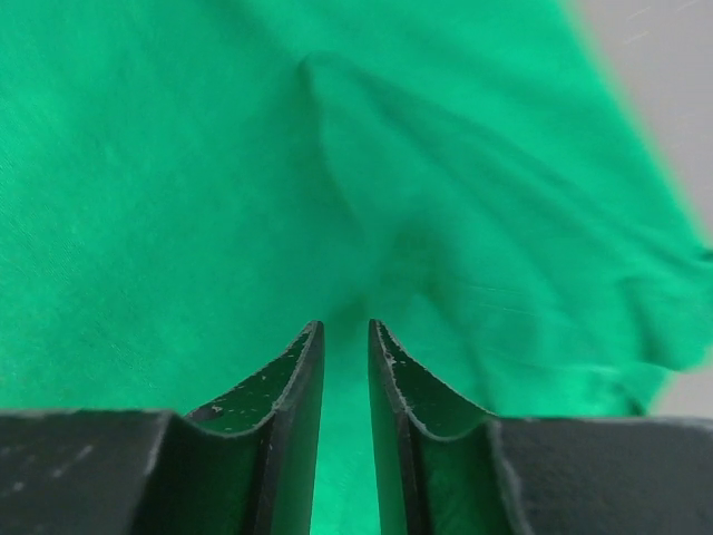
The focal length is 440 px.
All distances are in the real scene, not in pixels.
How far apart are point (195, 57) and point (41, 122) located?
45mm

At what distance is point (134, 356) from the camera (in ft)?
0.458

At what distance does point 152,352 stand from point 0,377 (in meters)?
0.043

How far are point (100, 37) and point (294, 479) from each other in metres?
0.122

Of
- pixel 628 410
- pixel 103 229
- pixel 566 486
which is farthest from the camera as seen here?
pixel 628 410

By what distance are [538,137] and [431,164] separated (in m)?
0.044

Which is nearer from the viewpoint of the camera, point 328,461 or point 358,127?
point 358,127

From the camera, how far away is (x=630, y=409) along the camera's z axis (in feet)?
0.694

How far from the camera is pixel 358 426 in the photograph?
17.0 cm

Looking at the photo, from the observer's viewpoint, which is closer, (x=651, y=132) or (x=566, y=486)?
(x=566, y=486)

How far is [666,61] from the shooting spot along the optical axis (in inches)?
7.01

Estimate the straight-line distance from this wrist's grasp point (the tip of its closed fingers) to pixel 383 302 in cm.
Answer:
2.0

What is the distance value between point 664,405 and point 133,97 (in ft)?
0.925

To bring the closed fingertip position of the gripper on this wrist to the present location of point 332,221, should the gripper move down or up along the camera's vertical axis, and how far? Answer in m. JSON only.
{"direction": "up", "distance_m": 0.037}

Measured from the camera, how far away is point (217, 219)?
136 millimetres

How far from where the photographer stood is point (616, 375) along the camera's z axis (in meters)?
0.199

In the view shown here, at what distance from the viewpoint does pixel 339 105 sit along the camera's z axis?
138mm

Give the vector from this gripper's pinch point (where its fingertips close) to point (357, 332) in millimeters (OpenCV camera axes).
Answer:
(4, 2, 12)

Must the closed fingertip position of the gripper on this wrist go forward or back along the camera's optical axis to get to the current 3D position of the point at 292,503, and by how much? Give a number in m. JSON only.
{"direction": "back", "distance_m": 0.080}

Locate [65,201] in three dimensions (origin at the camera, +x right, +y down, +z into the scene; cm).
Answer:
(-8.3, -2.0, 12.3)

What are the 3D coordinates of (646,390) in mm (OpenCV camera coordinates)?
(139, 57, 206)

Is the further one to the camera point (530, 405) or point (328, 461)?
point (530, 405)

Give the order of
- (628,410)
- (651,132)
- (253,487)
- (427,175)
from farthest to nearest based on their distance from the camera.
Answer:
(628,410) → (651,132) → (427,175) → (253,487)

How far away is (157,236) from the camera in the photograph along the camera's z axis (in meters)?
0.133

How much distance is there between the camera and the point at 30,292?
12.6cm

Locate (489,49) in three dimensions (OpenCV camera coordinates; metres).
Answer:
(0.045, -0.075, 0.147)

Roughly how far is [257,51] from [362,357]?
0.354ft
